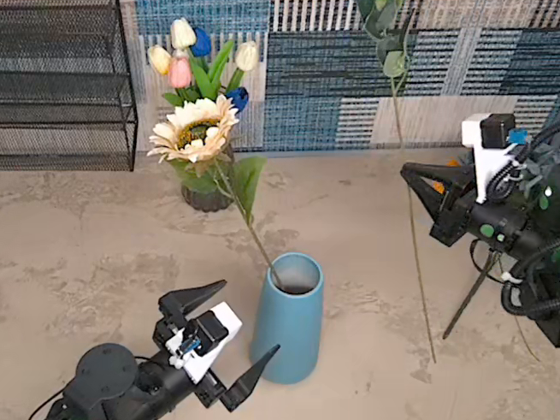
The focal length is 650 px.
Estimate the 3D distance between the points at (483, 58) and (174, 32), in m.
0.57
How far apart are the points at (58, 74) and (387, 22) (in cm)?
61.8
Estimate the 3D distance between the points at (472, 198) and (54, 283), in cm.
66.5
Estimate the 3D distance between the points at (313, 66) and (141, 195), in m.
0.38
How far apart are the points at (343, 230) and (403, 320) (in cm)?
20.0
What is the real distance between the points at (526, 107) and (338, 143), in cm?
35.3
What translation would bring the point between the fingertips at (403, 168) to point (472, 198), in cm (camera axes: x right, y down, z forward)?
5.0, 3.8, -8.8
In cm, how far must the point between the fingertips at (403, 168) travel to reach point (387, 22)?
17.6
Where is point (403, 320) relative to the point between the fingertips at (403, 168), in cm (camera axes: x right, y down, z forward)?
6.3, 22.0, 22.5
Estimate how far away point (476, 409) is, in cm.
92.4
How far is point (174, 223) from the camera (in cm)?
113.7
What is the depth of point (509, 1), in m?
1.05
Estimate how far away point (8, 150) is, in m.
1.25
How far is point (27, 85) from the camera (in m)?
1.15
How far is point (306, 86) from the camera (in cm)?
118.0
